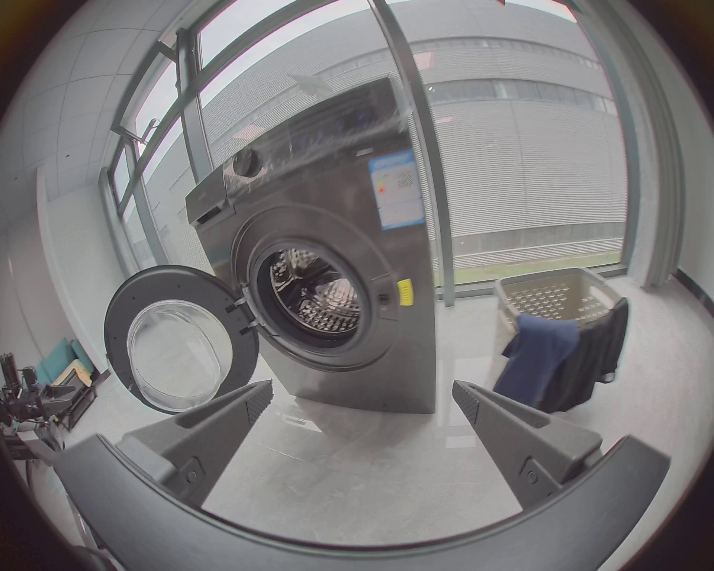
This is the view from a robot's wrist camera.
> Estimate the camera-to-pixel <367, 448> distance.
Approx. 49.6 centimetres
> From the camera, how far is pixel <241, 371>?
Approx. 49.7 centimetres
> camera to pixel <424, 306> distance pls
Approx. 35.6 centimetres
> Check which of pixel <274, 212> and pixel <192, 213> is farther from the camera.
Pixel <192, 213>
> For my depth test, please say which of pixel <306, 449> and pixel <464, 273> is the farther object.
Pixel <464, 273>
